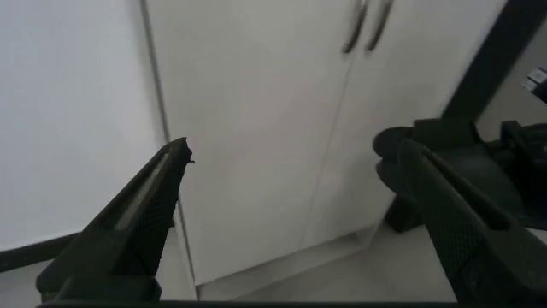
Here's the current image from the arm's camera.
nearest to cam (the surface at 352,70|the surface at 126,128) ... the surface at 352,70
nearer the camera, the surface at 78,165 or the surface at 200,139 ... the surface at 200,139
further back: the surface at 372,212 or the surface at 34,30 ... the surface at 372,212
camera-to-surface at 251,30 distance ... 32.4 centimetres
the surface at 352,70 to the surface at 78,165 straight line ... 61.9 centimetres
